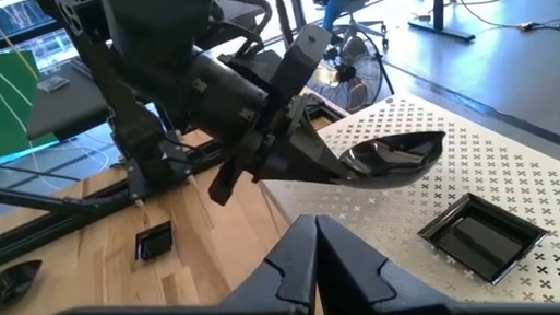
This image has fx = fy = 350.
From the camera's viewpoint, the closer of the point at [67, 82] and the point at [409, 225] is the point at [409, 225].
Seen from the camera, the point at [438, 275] lies at a depth of 0.250 meters.
The image puts the point at [357, 72] at a depth of 2.248 meters.
In camera coordinates, the point at [550, 100] has a depth of 1.989 meters.
